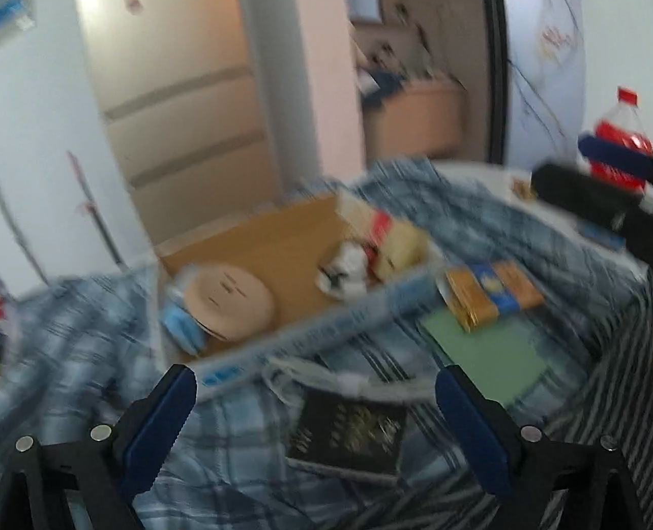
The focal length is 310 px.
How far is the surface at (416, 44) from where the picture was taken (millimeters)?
Roughly 1715 mm.

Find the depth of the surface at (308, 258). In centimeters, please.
Roughly 33.9 cm.

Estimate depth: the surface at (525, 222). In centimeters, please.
Roughly 30.3 cm.

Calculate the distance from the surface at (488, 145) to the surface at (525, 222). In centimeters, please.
Roughly 185.3 cm.

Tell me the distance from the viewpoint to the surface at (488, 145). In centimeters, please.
Roughly 176.9 cm.

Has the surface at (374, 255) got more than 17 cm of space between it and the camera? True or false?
True.

